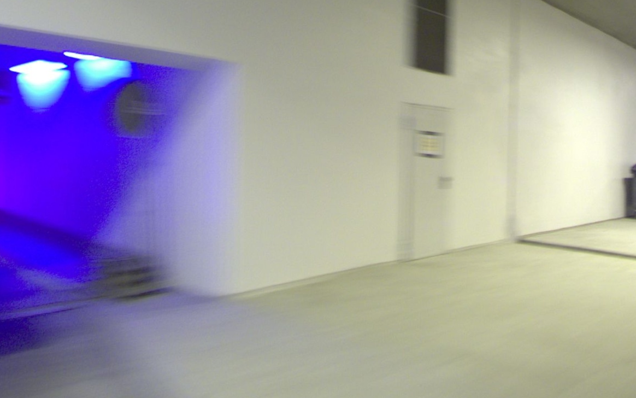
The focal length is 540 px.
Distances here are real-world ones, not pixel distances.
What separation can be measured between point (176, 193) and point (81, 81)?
2954 mm

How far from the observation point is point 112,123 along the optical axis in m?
5.37

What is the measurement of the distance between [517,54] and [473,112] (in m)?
1.76

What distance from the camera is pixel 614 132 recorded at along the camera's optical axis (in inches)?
510

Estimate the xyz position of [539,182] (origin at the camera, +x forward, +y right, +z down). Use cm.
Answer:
(1010, 405, -31)

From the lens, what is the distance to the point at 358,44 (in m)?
6.45

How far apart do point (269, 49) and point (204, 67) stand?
695 millimetres

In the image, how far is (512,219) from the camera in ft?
30.9

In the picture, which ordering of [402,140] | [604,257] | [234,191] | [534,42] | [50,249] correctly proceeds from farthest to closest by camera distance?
[534,42] > [50,249] > [604,257] > [402,140] > [234,191]

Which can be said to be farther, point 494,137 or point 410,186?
point 494,137

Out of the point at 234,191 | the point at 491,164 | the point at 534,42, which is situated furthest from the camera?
the point at 534,42

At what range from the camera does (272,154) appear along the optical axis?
18.6 ft

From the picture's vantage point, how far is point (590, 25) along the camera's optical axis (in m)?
11.6

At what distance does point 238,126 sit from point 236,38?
2.73ft

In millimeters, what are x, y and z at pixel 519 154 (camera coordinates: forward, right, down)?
(9523, 3496, -751)

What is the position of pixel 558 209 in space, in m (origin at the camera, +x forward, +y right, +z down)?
(10.79, 4.68, 0.18)

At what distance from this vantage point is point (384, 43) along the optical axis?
22.3ft

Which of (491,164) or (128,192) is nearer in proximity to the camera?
(128,192)

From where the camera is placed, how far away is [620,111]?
13.2 m

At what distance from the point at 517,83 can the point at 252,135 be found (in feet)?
19.0

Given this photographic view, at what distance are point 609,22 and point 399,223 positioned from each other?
8150 mm

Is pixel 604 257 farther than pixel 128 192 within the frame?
Yes

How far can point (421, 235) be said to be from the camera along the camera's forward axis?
24.7 ft
